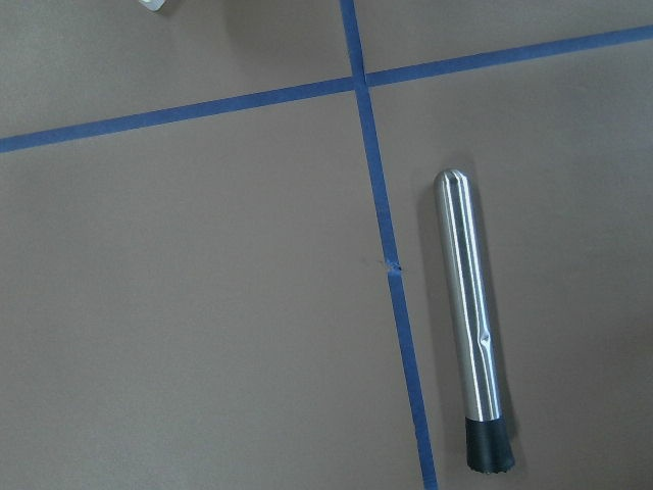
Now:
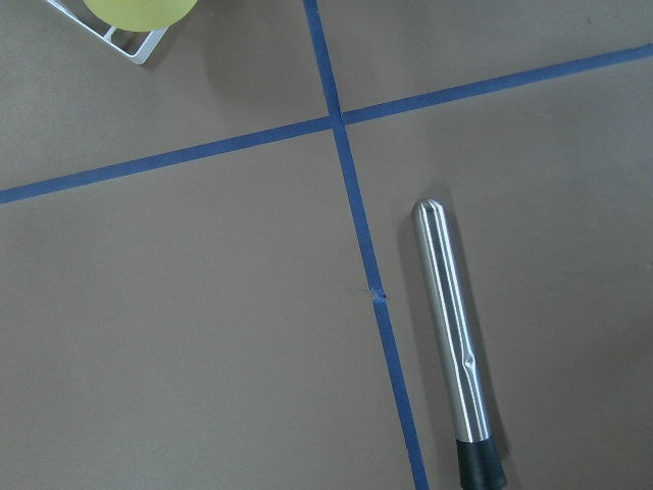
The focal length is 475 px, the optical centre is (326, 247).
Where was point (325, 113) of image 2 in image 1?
[349, 73]
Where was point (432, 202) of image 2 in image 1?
[456, 173]
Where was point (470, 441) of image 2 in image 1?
[481, 420]
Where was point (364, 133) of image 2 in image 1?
[388, 96]
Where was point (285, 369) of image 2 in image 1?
[293, 338]
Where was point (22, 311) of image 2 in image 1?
[23, 266]
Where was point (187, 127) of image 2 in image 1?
[202, 80]
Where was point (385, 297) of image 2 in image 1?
[400, 270]
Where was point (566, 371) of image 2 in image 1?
[582, 354]
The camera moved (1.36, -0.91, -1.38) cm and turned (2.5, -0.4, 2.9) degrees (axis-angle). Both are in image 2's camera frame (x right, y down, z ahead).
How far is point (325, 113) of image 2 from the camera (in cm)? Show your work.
Match in image 1: (349, 73)
Lens distortion: small
With the camera's turn undone = (349, 73) rotated by (-2.5, 0.4, -2.9) degrees = (344, 95)
Shift in x = 344 − 325 = 19 px
Pixels from centre = 344 − 326 = 18 px
Depth = (focal length × move right − pixels from centre × move ahead) ÷ shift = (475 × 1.36 − 18 × (-1.38)) ÷ 19 = (646 − (-24.84)) ÷ 19 = 670.84 ÷ 19 = 35.3 cm
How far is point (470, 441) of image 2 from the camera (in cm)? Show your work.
Match in image 1: (481, 420)
Lens distortion: small
With the camera's turn undone = (481, 420) rotated by (-2.5, 0.4, -2.9) degrees = (497, 436)
Shift in x = 497 − 470 = 27 px
Pixels from centre = 497 − 326 = 171 px
Depth = (focal length × move right − pixels from centre × move ahead) ÷ shift = (475 × 1.36 − 171 × (-1.38)) ÷ 27 = (646 − (-235.98)) ÷ 27 = 881.98 ÷ 27 = 32.7 cm
